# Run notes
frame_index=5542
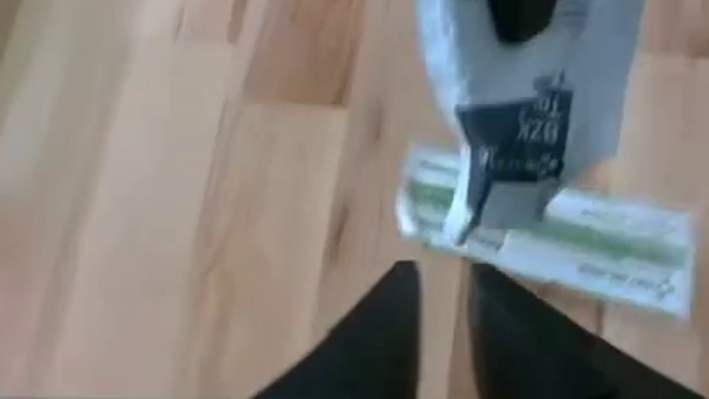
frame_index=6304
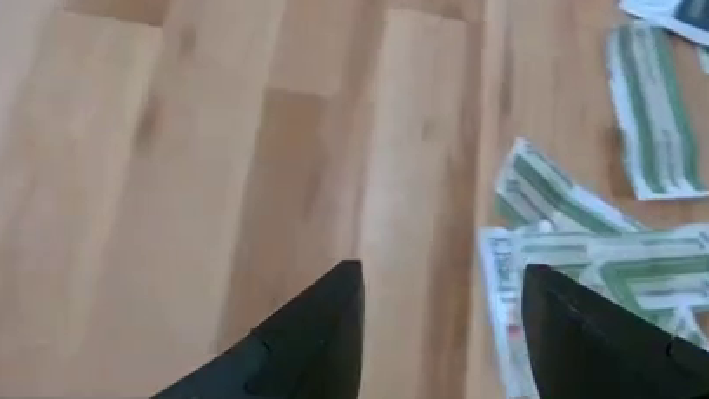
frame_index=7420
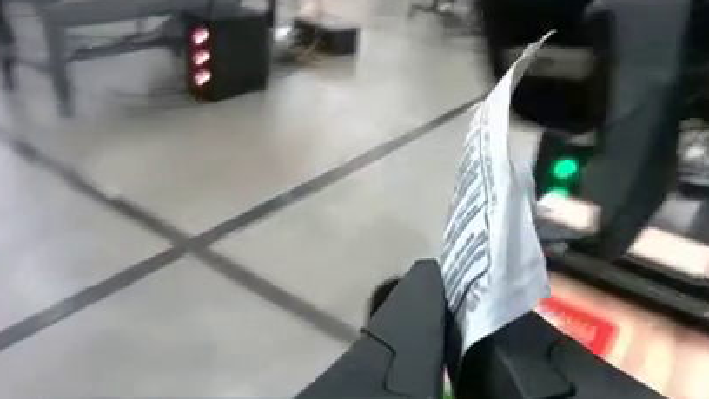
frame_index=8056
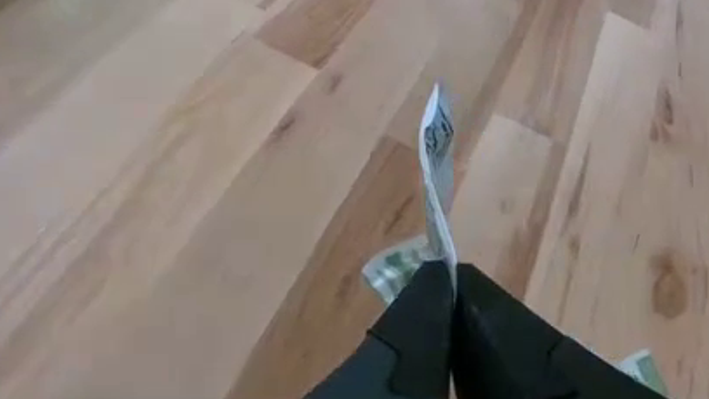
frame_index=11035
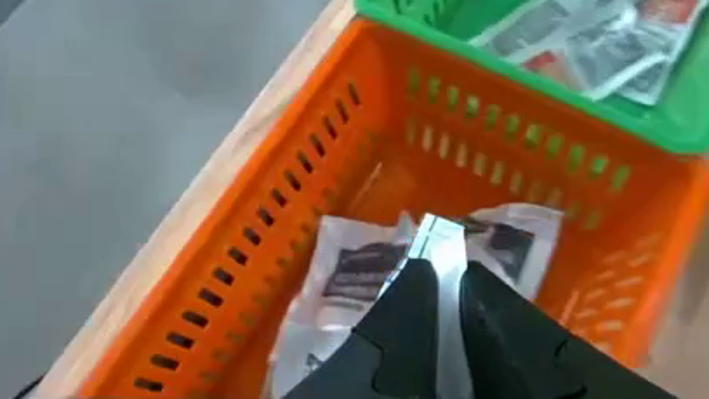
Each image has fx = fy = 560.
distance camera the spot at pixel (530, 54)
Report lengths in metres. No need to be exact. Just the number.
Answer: 0.21
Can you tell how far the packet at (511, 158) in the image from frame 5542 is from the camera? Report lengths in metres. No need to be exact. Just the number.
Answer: 0.10
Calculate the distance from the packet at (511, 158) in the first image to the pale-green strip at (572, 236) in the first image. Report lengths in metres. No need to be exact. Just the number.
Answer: 0.08
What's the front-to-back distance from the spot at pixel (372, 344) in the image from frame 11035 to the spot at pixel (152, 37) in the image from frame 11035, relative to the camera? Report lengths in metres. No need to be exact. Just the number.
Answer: 1.28
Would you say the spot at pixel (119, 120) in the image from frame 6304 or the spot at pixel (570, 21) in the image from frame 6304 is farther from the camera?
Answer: spot at pixel (570, 21) in the image from frame 6304
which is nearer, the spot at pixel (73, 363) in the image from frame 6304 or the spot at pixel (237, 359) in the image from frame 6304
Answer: spot at pixel (237, 359) in the image from frame 6304
